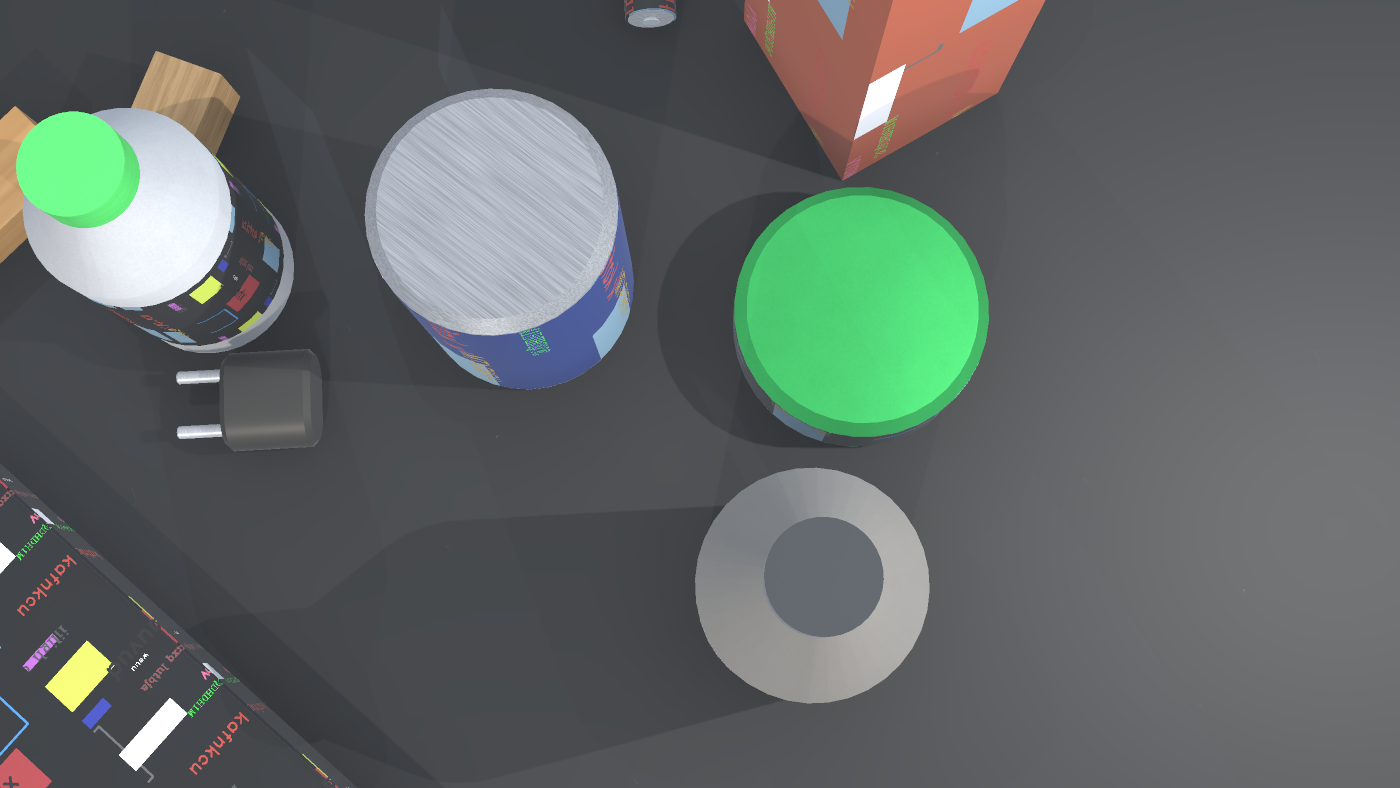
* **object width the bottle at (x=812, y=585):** 6.4 cm
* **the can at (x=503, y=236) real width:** 7.2 cm
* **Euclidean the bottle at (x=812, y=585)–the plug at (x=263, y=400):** 23.3 cm
